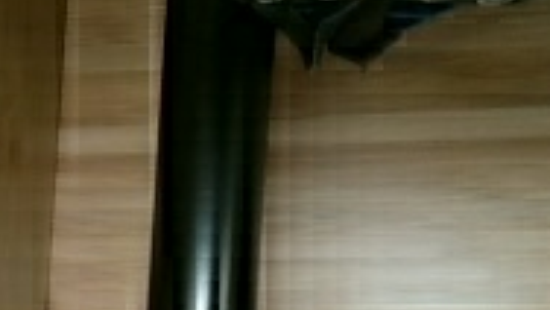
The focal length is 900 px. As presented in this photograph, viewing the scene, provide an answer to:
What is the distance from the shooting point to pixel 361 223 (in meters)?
0.23

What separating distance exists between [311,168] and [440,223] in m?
0.03

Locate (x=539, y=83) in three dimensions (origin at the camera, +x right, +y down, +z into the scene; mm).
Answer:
(63, -17, 231)

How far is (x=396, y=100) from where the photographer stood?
0.766 ft

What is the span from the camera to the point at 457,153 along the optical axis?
231 mm

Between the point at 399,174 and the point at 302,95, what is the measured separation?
1.24 inches

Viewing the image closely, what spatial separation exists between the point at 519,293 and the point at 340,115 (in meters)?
0.06

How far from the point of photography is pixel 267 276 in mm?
233

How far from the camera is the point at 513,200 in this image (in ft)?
0.75

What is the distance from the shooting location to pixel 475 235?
0.23 meters

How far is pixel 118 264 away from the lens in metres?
0.23

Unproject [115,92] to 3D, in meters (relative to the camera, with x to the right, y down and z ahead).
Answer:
(-0.041, -0.017, 0.233)

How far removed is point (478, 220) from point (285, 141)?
51mm

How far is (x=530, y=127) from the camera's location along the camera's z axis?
0.23 metres

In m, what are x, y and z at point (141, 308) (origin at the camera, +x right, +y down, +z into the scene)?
(-0.034, 0.040, 0.229)

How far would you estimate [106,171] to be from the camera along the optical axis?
0.760 ft

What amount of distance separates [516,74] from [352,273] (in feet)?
0.20

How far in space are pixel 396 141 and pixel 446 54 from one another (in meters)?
0.02
